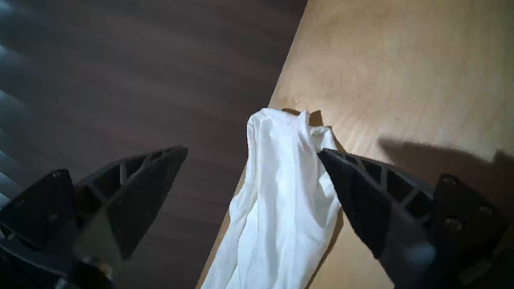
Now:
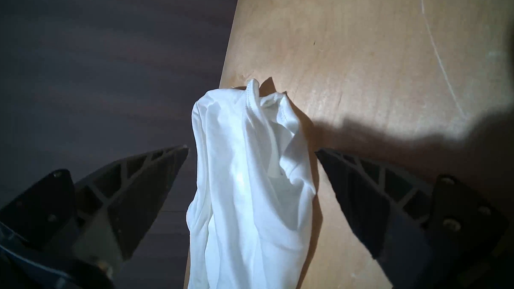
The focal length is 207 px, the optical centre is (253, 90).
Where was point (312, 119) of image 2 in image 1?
[349, 153]
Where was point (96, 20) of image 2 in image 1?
[162, 20]
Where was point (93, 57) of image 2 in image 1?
[156, 52]
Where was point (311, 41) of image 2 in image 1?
[357, 94]
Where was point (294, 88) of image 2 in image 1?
[338, 125]
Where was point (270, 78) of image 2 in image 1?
[318, 111]
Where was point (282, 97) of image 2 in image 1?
[328, 130]
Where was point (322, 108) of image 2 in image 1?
[357, 147]
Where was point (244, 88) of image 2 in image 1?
[296, 113]
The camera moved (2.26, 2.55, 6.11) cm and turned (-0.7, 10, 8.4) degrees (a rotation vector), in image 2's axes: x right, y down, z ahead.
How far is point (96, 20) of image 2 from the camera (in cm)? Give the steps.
Same point in image 1: (162, 20)
Lens distortion: too large to triangulate
Depth by eye ≈ 66.0 cm
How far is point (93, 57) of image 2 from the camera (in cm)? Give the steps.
Same point in image 1: (156, 52)
Lens distortion: too large to triangulate
Depth by eye ≈ 68.3 cm
